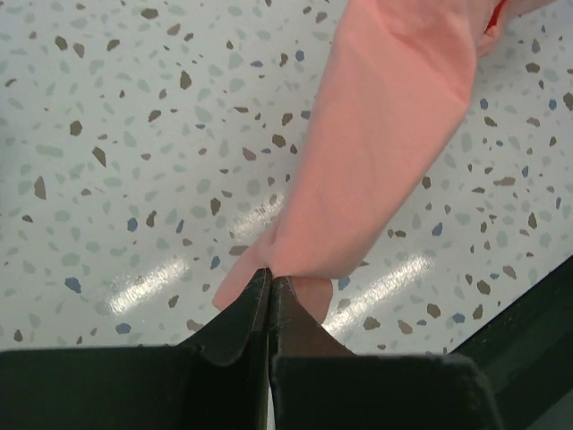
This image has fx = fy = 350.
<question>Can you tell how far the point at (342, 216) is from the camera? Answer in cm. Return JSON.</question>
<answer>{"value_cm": 16.5}</answer>
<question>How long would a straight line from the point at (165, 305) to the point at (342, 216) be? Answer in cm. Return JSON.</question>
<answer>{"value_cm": 29.3}</answer>
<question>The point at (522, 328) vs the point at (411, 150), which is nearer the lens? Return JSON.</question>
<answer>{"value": "point at (411, 150)"}</answer>
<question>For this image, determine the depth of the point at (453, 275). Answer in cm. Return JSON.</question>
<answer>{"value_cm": 42.2}</answer>
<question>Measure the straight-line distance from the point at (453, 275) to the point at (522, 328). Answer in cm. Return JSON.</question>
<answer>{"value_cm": 10.3}</answer>
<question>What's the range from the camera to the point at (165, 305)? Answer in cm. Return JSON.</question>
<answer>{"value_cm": 38.6}</answer>
